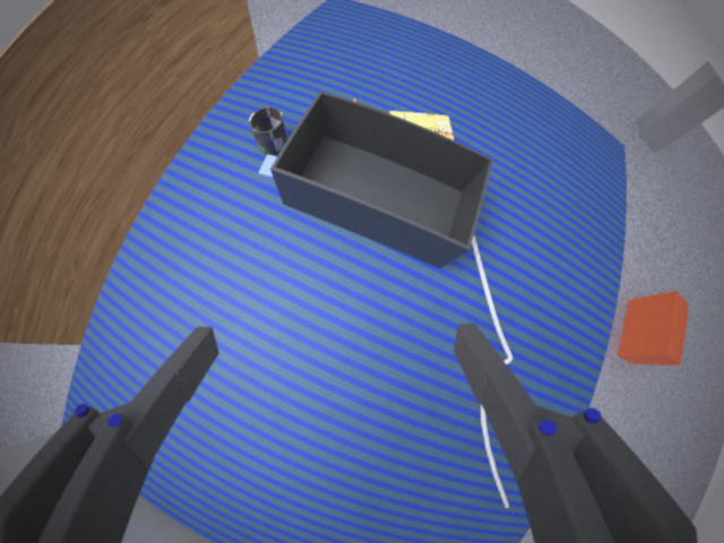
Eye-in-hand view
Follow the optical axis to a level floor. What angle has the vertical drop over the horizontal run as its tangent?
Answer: 78°
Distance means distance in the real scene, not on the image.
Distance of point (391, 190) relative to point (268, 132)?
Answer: 15 cm
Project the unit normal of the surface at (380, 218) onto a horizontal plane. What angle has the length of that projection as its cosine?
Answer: 0°
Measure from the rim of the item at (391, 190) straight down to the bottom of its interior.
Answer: 8 cm
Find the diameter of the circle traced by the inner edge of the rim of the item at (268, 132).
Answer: 4 cm
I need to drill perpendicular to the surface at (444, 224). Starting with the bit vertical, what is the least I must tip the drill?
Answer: 1°
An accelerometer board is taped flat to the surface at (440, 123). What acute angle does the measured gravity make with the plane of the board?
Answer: 90°
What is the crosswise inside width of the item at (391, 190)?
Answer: 10 cm
